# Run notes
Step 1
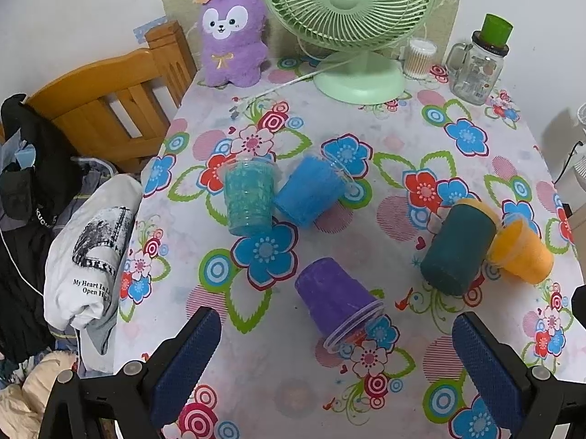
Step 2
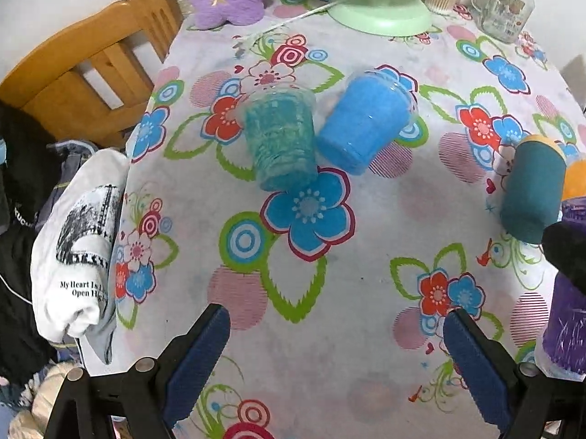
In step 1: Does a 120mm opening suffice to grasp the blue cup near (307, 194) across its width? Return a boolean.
True

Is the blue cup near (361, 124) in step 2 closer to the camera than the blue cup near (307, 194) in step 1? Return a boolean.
True

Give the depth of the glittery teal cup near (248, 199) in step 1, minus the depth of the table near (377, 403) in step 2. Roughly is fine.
96mm.

